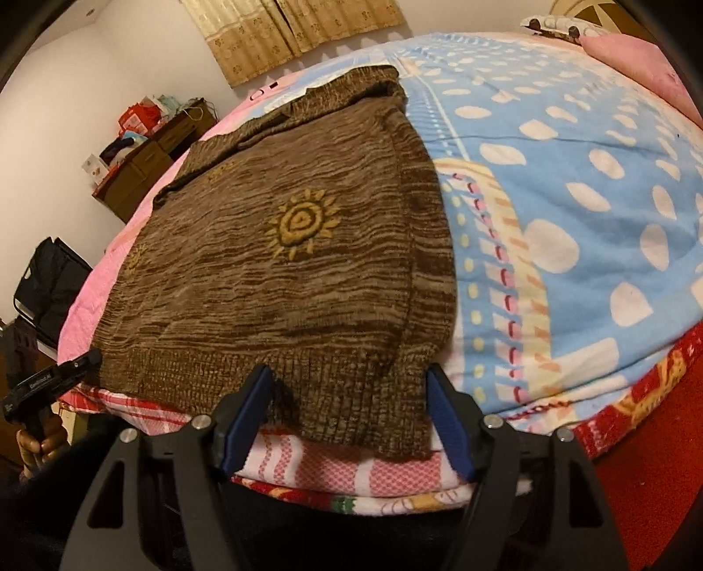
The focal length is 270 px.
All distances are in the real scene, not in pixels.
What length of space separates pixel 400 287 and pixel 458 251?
34 mm

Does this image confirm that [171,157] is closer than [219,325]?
No

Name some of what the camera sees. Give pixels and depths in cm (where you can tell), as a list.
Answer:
- wooden cabinet (145, 167): 119.9 cm
- black bag (48, 281)
- sweater (286, 272): 13.8 cm

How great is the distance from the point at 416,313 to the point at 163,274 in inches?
8.39

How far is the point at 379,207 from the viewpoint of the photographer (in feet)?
0.424

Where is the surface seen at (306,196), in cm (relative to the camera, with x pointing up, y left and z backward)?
(6.5, 2.3, -15.9)

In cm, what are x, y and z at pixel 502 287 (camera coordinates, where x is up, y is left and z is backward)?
(0.5, -6.7, -9.9)

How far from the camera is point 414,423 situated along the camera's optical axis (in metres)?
0.088

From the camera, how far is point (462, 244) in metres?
0.112

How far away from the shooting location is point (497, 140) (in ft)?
0.424

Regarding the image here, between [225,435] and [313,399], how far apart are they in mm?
41

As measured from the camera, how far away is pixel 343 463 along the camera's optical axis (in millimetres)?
95

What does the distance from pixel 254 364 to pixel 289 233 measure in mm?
75

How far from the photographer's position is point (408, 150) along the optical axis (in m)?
0.134

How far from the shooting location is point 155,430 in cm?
15.1

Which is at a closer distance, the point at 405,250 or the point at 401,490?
the point at 401,490

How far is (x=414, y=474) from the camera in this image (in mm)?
82

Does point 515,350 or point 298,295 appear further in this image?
point 298,295
